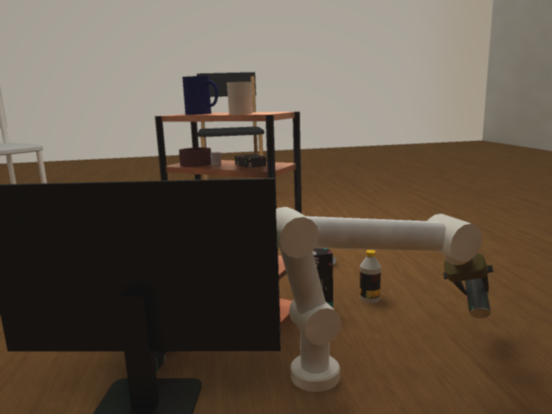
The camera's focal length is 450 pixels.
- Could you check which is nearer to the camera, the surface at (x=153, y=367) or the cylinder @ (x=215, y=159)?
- the surface at (x=153, y=367)
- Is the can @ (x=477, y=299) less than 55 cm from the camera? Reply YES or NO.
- NO
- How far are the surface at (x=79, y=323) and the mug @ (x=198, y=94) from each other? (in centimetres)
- around 71.3 cm
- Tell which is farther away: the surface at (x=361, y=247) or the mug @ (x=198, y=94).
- the mug @ (x=198, y=94)
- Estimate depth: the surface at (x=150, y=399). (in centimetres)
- around 98.2 cm
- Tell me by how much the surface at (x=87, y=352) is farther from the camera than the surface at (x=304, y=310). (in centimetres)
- around 22.2 cm
